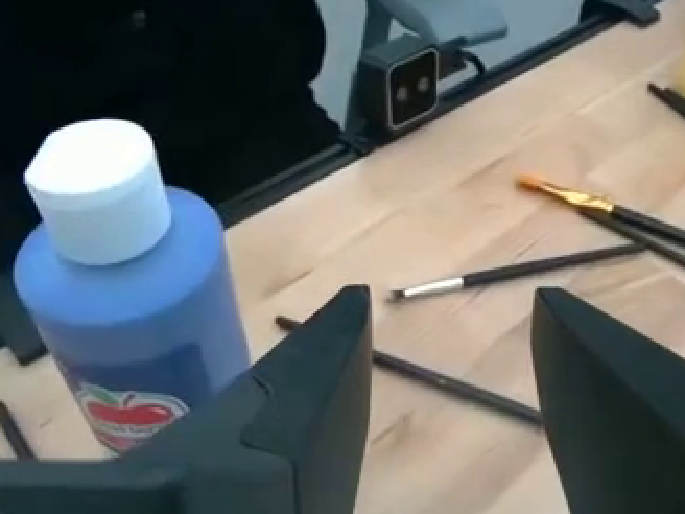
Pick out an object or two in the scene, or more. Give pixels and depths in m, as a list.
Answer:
- blue bottle (132, 308): 0.154 m

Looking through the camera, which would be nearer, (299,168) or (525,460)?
(525,460)

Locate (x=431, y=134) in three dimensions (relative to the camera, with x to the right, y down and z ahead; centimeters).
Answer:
(5.8, -7.9, 43.1)

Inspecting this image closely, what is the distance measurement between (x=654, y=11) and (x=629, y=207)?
0.257m

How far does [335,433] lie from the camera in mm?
75

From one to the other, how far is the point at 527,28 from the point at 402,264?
2160mm

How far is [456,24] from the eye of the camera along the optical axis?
672mm

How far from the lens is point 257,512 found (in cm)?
4.9

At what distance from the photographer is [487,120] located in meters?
0.440

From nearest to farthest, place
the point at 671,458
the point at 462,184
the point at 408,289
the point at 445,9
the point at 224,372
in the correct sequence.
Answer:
the point at 671,458 → the point at 224,372 → the point at 408,289 → the point at 462,184 → the point at 445,9

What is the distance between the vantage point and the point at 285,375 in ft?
0.246

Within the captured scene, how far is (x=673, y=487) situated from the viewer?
0.203ft

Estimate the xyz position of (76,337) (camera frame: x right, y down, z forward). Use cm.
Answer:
(-5.9, 1.8, 15.6)

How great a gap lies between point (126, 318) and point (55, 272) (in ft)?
0.064

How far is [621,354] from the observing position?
78 millimetres

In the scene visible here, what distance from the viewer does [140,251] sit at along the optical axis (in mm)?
157

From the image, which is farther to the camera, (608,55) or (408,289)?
(608,55)

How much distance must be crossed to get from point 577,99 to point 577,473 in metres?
0.415
